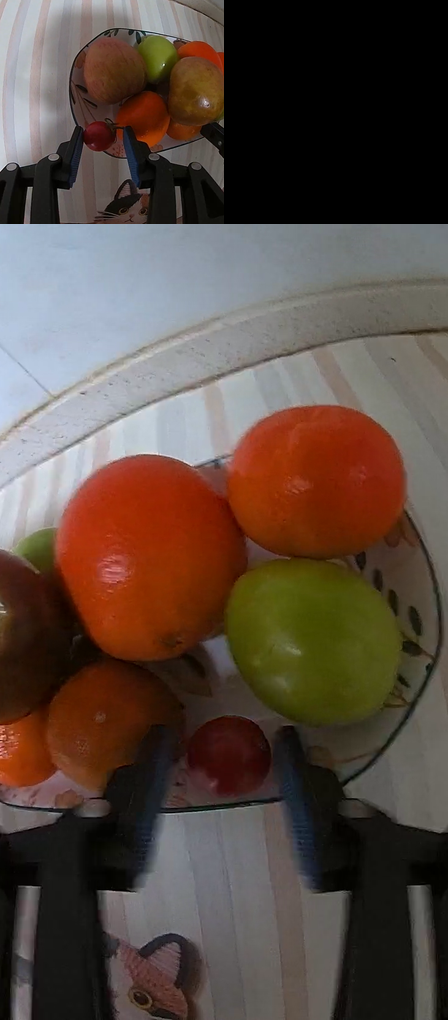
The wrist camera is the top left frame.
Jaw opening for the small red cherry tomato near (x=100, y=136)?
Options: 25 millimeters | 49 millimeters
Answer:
25 millimeters
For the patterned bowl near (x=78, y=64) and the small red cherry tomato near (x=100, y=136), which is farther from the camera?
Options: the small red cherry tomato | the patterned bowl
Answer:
the patterned bowl
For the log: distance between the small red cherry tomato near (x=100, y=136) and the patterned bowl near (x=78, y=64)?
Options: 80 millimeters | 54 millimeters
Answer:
80 millimeters
